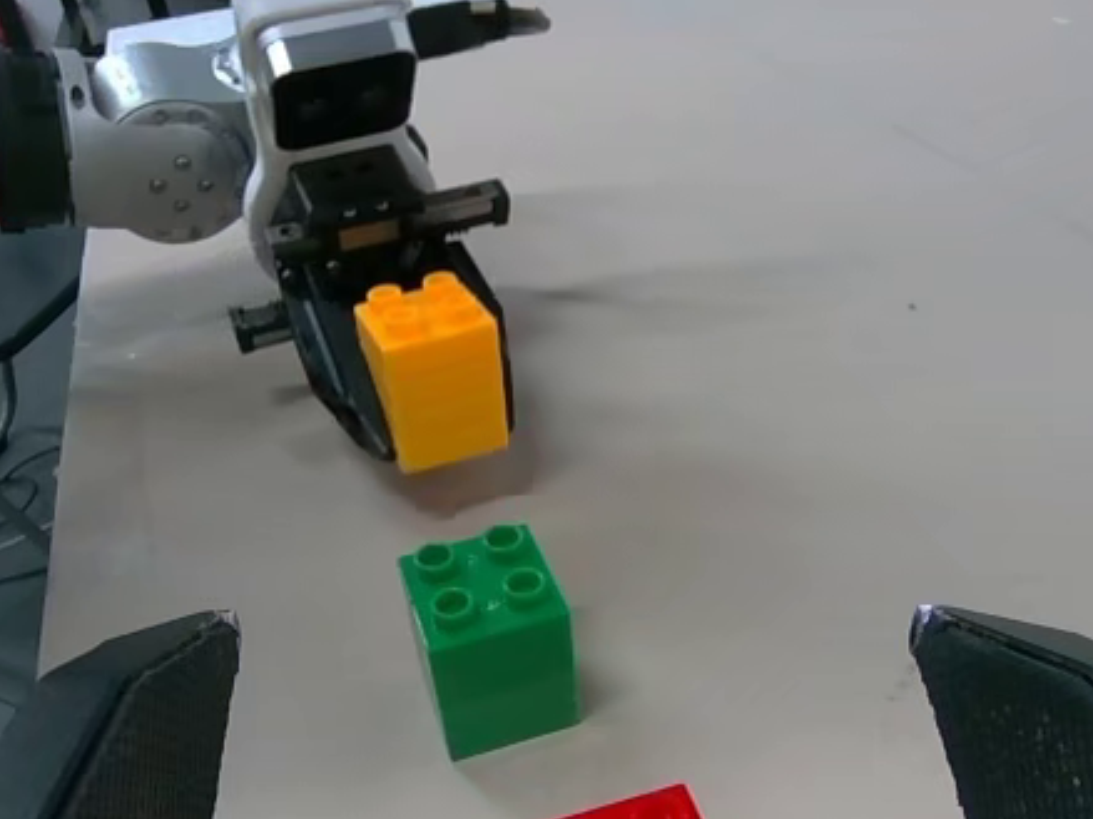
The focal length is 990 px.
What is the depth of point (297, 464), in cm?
31.1
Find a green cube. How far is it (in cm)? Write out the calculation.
Pixel: (491, 616)
Edge pixels: (470, 541), (524, 738)
Size in pixels = sqrt((524 - 470)^2 + (738 - 541)^2) = 204 px
Actual size ≈ 4.5 cm
Depth = focal length * actual size / size in pixels = 990 * 4.5 / 204 = 21.8 cm
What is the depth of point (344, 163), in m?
0.298
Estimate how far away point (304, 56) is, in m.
0.256
